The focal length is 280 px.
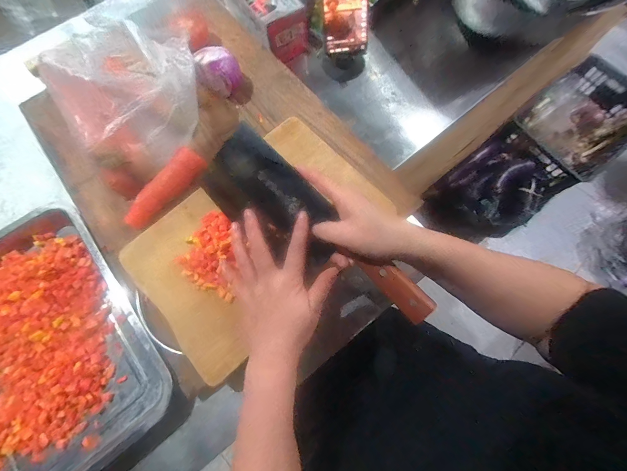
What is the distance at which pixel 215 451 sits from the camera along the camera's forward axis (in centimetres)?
34.4

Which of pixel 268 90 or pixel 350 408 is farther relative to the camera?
pixel 268 90

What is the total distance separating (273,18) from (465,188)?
853 millimetres

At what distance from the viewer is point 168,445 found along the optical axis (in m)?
0.33

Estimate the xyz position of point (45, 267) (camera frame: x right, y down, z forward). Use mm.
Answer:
(-357, 42, 373)

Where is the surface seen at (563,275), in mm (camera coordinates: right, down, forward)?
(255, 41, 286)

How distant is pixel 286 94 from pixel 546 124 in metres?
1.11

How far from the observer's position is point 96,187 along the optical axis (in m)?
0.41

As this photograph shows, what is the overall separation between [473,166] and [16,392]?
122.6 cm

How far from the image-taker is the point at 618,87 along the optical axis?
1.24m

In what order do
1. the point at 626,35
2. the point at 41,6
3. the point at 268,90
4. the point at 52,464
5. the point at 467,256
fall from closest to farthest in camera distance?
the point at 467,256, the point at 52,464, the point at 268,90, the point at 41,6, the point at 626,35

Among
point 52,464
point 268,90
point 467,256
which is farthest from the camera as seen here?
point 268,90

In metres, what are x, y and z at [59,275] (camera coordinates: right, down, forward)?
(-0.340, 0.054, 0.376)

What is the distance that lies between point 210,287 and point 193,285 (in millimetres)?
22

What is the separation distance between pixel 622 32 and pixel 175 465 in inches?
102.61

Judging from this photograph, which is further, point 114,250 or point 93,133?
point 114,250

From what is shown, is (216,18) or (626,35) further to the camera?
(626,35)

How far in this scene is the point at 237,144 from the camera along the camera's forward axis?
12.50 inches

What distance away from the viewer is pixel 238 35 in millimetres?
482

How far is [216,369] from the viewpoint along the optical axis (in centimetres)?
31.5

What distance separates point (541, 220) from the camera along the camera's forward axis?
3.918 ft

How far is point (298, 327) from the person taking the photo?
0.29 metres

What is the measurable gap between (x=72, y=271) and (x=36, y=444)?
202mm
